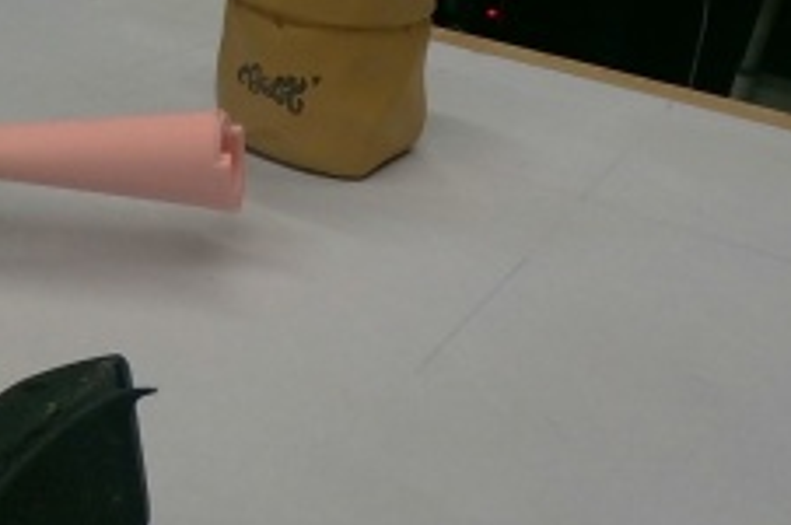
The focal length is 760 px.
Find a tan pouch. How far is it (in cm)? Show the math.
Pixel: (320, 85)
Edge pixels: (223, 49), (422, 63)
Apparent size = √((422 - 223)² + (63 - 49)²) = 199 px
Actual size ≈ 7.6 cm
Distance from the camera = focal length × actual size / apparent size = 760 × 7.6 / 199 = 29.0 cm
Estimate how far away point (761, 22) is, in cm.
147.6
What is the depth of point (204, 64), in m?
0.390
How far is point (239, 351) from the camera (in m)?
0.208
